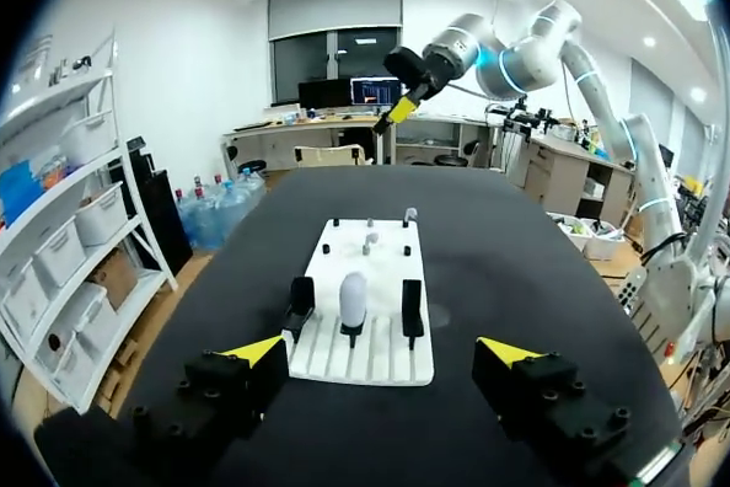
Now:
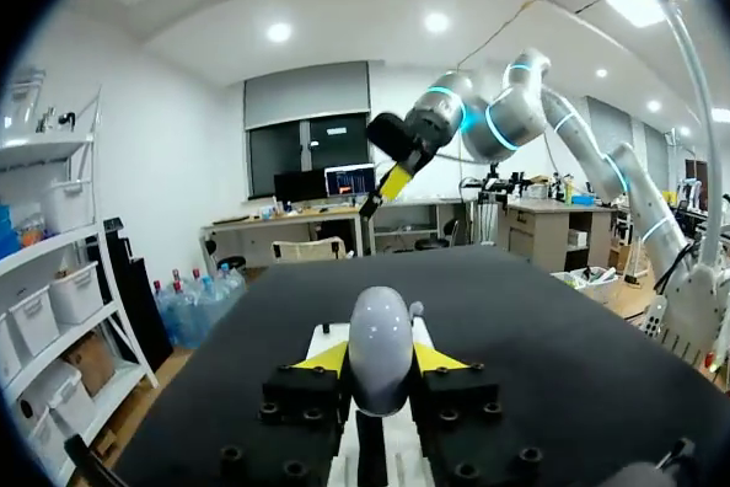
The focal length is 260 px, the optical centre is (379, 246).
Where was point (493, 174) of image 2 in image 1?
[520, 105]
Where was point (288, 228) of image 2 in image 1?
[310, 132]
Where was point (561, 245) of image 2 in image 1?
[576, 190]
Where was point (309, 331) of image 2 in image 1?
[320, 226]
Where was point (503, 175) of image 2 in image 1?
[530, 108]
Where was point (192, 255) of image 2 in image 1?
[213, 160]
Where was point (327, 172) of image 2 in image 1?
[353, 81]
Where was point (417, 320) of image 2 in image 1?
[411, 223]
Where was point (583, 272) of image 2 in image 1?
[592, 223]
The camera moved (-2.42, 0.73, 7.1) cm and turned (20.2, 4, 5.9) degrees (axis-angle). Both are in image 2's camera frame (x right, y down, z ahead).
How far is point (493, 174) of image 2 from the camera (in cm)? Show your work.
In image 1: (520, 105)
Lens distortion: too large to triangulate
Depth: about 207.4 cm
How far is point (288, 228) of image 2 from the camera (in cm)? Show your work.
In image 1: (310, 132)
Lens distortion: too large to triangulate
Depth: about 273.6 cm
